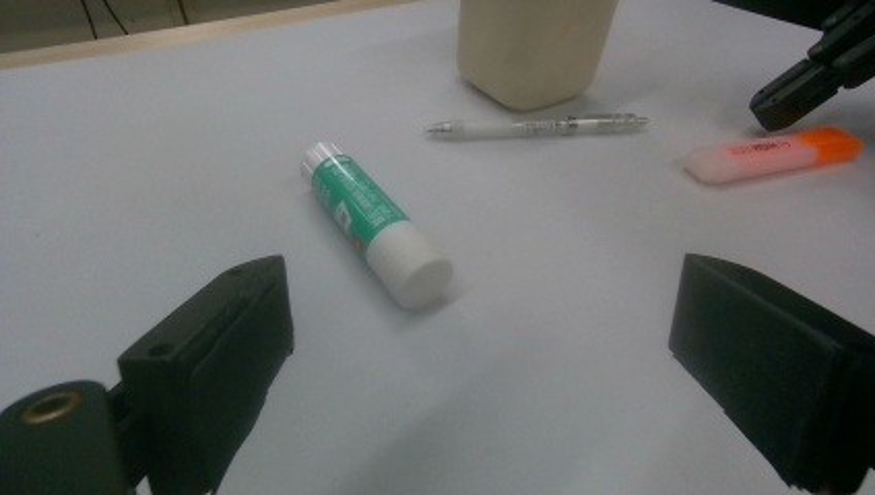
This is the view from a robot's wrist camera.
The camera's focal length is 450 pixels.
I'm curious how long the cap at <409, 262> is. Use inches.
about 1.4 inches
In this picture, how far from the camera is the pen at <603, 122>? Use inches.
about 11.3 inches
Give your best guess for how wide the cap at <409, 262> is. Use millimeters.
about 25 millimeters
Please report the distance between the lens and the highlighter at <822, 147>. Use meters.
about 0.272 meters
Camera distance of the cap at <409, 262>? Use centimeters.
about 17.0 centimeters
